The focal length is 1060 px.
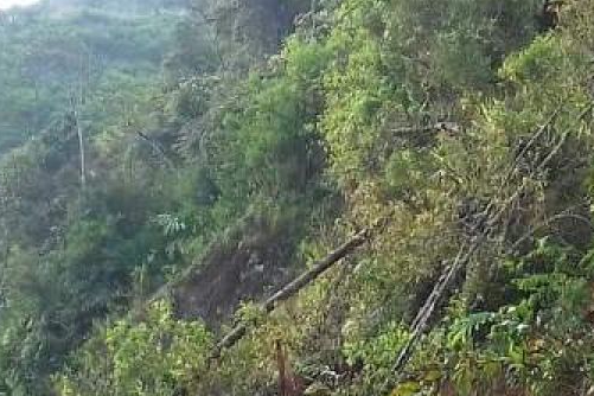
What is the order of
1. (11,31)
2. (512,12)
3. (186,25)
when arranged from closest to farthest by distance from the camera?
(512,12) → (186,25) → (11,31)

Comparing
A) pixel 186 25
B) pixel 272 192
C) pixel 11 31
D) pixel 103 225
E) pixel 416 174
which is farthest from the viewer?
pixel 11 31

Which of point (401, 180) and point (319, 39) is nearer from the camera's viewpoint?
point (401, 180)

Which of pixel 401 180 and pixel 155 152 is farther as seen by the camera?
pixel 155 152

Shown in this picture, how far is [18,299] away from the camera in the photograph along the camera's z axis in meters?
18.4

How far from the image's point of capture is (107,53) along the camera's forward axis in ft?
106

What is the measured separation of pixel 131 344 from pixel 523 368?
11.7ft

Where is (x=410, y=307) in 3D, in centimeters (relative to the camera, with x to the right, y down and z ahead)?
(90, 86, 829)

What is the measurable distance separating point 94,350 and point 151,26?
873 inches

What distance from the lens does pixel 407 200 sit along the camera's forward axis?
8374 mm

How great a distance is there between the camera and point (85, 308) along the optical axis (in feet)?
58.0

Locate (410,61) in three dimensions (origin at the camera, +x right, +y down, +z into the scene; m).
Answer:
(1.08, -1.29, 10.25)

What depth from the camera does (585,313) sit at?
22.9ft

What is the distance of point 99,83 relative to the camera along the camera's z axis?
26200mm

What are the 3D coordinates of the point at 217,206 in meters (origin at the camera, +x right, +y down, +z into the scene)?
(-1.26, 0.15, 16.89)

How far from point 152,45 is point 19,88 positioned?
8.15 m

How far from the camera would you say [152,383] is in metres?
8.68

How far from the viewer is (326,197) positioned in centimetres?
1416

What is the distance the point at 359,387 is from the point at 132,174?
12.3 metres

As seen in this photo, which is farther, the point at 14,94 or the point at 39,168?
the point at 14,94

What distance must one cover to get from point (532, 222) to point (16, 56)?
2155cm

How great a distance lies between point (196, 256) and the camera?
1639cm

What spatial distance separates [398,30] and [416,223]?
3.03 m
